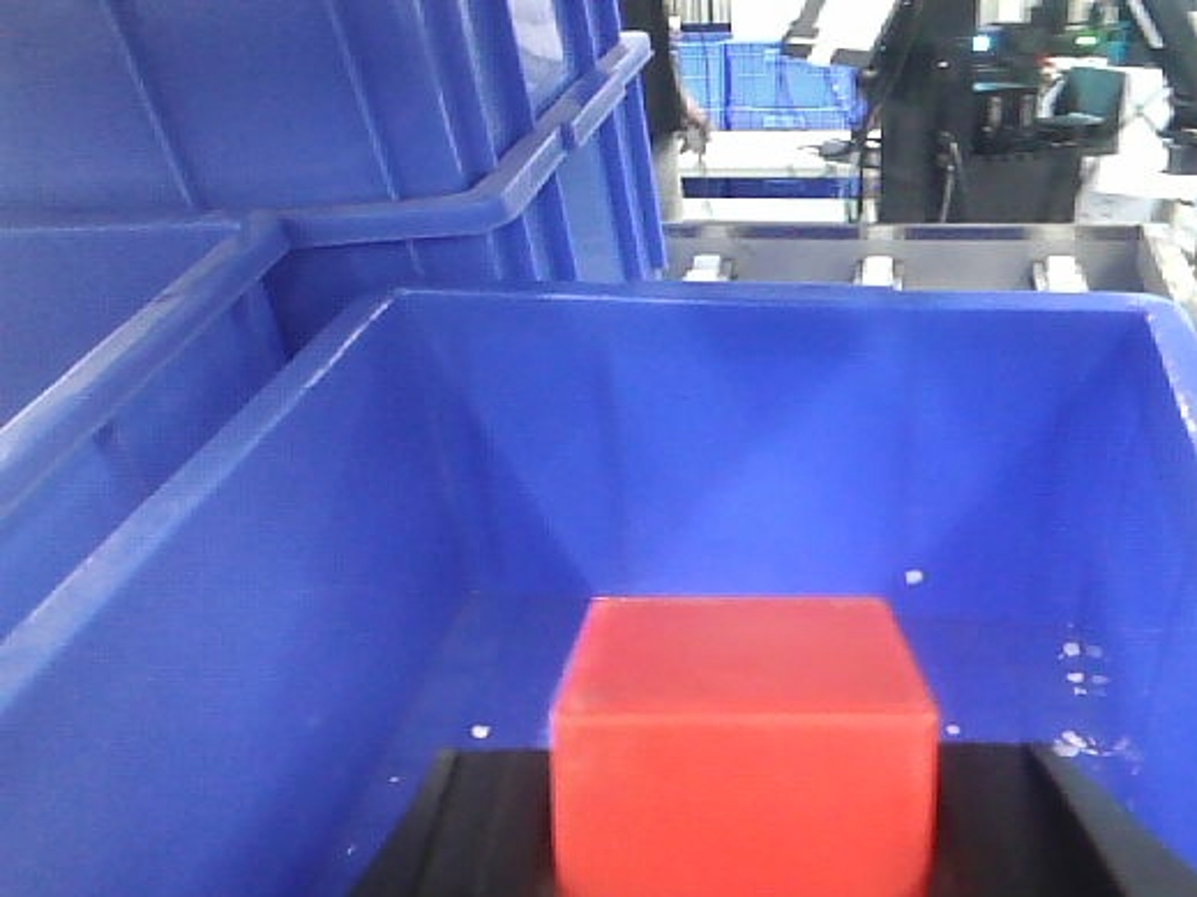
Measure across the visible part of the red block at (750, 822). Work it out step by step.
Actual size ≈ 3.4 cm
Opposite edges: (554, 822), (932, 822)
Apparent size = 932 − 554 = 378 px
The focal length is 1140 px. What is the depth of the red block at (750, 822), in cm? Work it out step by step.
Distance = focal length × actual size / apparent size = 1140 × 3.4 / 378 = 10.3 cm
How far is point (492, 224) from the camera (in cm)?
51.4
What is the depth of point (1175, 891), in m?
0.085
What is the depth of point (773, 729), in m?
0.102
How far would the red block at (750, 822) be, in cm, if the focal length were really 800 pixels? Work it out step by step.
Distance = focal length × actual size / apparent size = 800 × 3.4 / 378 = 7.2 cm
